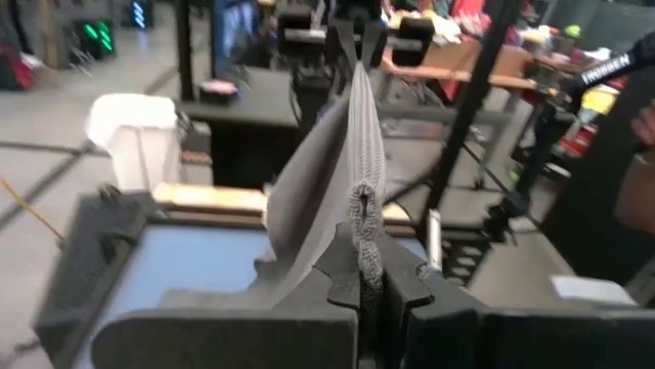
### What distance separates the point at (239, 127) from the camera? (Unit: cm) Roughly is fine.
115 cm

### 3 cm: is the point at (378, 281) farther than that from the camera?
yes

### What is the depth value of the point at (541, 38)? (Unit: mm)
2661 mm

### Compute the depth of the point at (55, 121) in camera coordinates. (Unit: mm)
2698 mm

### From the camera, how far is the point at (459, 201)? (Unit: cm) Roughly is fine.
251 cm

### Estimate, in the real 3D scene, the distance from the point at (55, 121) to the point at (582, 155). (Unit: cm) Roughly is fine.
403 cm

